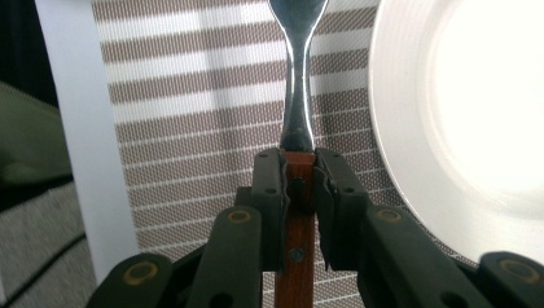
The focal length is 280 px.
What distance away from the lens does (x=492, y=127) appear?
0.169 m

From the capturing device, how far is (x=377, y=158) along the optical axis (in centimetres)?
17.3

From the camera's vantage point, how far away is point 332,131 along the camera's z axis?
170mm

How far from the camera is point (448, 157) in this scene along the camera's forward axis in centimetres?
16.1

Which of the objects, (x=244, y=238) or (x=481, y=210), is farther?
(x=481, y=210)

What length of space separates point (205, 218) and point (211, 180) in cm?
2.3

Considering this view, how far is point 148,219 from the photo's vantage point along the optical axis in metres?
0.166

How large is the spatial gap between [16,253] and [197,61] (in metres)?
1.008

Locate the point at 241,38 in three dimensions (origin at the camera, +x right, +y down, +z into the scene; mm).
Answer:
(-17, -66, 161)

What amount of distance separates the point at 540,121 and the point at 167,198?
228 millimetres

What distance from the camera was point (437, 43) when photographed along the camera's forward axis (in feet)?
0.511

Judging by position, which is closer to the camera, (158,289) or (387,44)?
(158,289)

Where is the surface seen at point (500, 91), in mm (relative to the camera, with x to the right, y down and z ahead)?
(136, -37, 167)

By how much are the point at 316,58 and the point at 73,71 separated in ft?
0.453

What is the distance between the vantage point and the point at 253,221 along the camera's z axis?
69 millimetres

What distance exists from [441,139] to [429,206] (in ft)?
0.139

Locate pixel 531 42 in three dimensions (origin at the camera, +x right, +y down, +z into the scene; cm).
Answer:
(15.2, -6.5, 16.4)

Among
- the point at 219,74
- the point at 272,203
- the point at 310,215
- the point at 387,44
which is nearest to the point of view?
the point at 272,203

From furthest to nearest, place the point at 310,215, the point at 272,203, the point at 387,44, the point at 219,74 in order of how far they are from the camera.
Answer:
1. the point at 219,74
2. the point at 387,44
3. the point at 310,215
4. the point at 272,203

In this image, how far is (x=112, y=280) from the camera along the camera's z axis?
5.3 cm

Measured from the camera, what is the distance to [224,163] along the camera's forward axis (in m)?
0.167

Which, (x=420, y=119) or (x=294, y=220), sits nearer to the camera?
(x=294, y=220)
